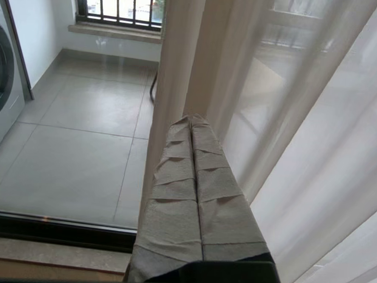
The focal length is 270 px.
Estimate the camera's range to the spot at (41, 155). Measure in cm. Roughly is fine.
142 cm.
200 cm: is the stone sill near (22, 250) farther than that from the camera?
No.
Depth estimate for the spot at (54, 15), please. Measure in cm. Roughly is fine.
185 cm.
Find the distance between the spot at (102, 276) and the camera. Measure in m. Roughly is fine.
1.06 m.
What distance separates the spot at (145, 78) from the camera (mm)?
2050 mm.
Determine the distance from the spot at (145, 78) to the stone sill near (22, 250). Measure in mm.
1390 mm.
